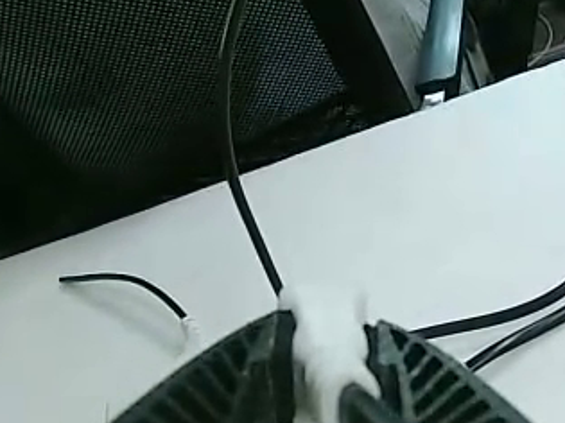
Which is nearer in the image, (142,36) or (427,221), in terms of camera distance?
(427,221)

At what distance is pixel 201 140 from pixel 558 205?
1.217 feet

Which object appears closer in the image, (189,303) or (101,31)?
(189,303)

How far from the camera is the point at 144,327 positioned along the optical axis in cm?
40.5

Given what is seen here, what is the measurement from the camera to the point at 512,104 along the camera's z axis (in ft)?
1.358

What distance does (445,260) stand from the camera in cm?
34.9

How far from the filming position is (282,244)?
409mm

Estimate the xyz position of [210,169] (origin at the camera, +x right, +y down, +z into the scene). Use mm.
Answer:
(-60, -35, 689)

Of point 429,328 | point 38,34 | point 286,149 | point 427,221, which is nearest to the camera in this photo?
point 429,328

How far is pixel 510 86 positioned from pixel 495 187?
82 mm

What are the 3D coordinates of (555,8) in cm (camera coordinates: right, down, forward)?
(54.4, -40.7, 160.1)

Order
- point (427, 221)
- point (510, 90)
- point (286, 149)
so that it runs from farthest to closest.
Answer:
point (286, 149), point (510, 90), point (427, 221)

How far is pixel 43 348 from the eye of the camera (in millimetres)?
429

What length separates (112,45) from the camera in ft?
1.900

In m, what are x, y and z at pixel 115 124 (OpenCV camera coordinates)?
(-0.129, -0.067, 0.642)

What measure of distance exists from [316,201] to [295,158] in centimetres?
4.9

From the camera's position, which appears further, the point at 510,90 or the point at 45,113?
the point at 45,113

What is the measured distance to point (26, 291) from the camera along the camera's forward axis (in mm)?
478

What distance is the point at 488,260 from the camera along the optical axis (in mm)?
338

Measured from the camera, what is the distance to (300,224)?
0.414 m

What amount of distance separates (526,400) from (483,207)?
0.110 meters

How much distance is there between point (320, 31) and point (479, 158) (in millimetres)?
223

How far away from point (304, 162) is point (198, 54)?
175 millimetres
